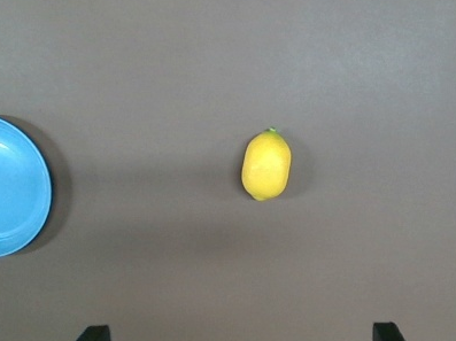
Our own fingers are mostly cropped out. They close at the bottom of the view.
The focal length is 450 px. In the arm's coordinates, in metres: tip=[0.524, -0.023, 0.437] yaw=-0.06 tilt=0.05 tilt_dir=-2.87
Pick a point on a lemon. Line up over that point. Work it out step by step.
Lemon: pixel (265, 167)
Spot straight below the gripper: (276, 175)
Gap right in the image ≈ -0.013 m
Gap up in the image ≈ 0.011 m
Image right, in the arm's axes = (cos(yaw), sin(yaw)) = (cos(-0.06), sin(-0.06)) = (0.998, -0.060)
Image up, in the arm's axes = (-sin(yaw), cos(yaw)) = (0.060, 0.998)
Move = gap right × image right + gap up × image up = -0.013 × (0.998, -0.060) + 0.011 × (0.060, 0.998) = (-0.012, 0.012) m
Goal = tip + move = (0.524, -0.023) + (-0.012, 0.012) = (0.512, -0.011) m
Distance to move = √((-0.012)² + 0.012²) = 0.017 m
Already lined up (within 0.02 m)? 0.017 < 0.02, so yes
